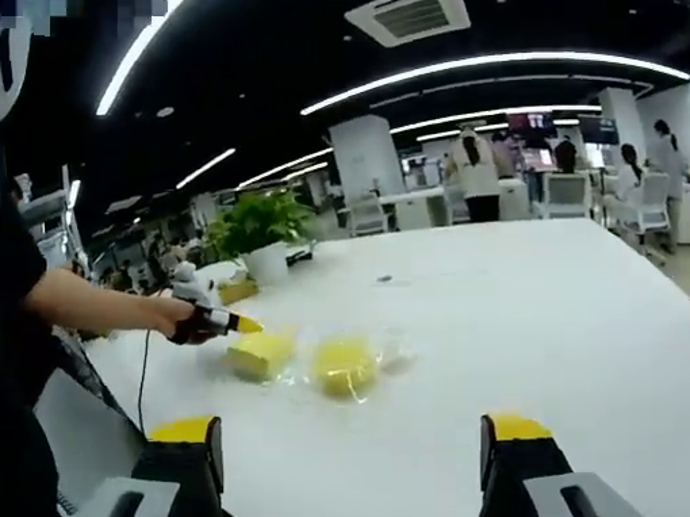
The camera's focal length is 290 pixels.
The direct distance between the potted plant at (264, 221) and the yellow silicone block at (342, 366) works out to 66.9 centimeters.
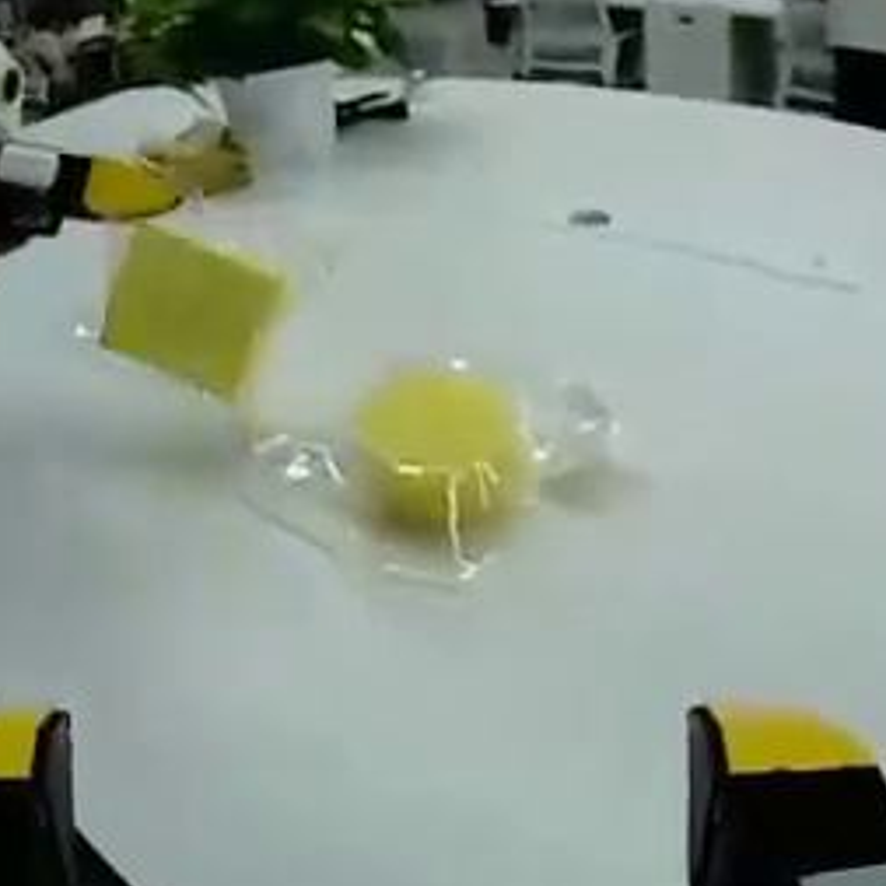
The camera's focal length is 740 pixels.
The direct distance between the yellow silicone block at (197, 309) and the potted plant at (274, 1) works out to 57.1 centimeters.
